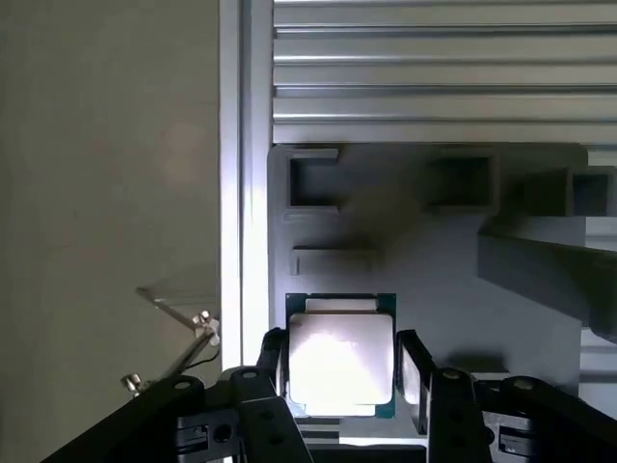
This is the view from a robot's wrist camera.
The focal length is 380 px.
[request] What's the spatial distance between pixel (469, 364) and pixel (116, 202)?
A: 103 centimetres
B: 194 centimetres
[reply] A
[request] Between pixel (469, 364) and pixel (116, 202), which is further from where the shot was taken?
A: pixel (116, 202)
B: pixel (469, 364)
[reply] A
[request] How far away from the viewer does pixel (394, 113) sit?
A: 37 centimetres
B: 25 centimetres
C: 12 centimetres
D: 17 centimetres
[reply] B
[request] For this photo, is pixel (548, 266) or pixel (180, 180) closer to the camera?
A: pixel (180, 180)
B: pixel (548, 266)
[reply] B
